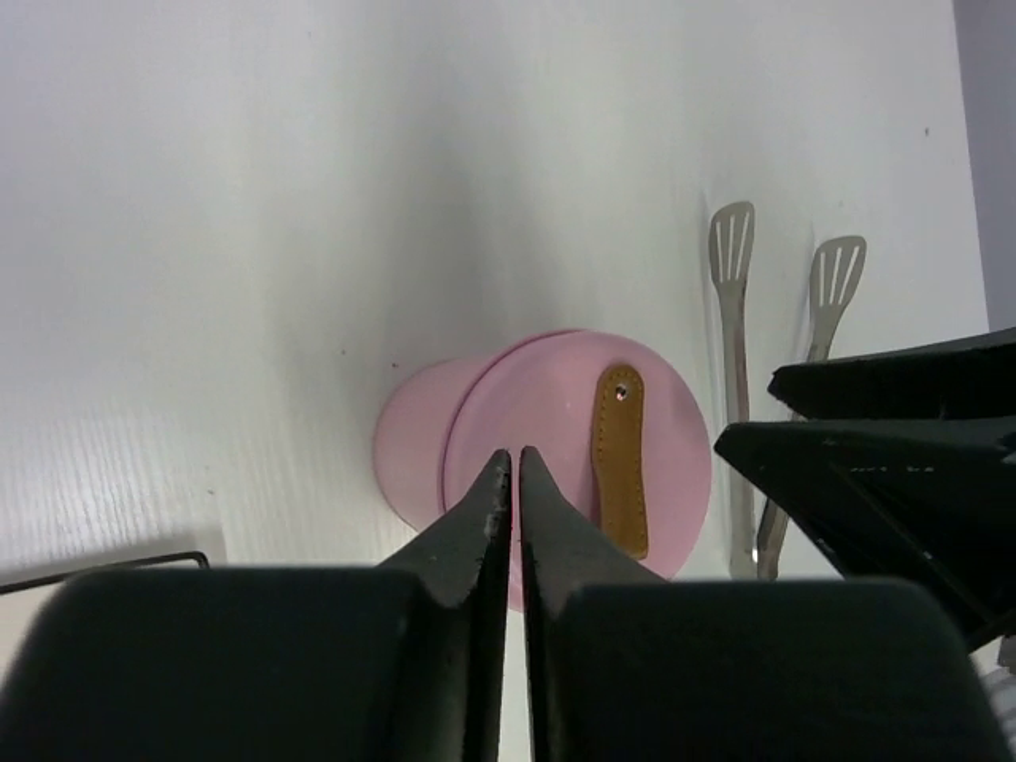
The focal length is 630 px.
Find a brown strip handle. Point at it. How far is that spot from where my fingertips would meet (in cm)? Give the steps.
Where the fingertips would meet: at (509, 461), depth ≈ 14.9 cm
Brown strip handle: at (619, 461), depth ≈ 21.9 cm
Forward = object depth - fingertip depth = 21.9 - 14.9 = 7.0 cm
Right of the fingertips ≈ 3.8 cm
Down from the fingertips ≈ 0.9 cm
Distance = sqrt(forward^2 + right^2 + down^2) = sqrt(7.0^2 + 3.8^2 + 0.9^2) = 8.0 cm
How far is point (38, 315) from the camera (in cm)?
28.8
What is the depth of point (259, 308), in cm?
32.6
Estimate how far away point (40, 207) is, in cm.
28.9
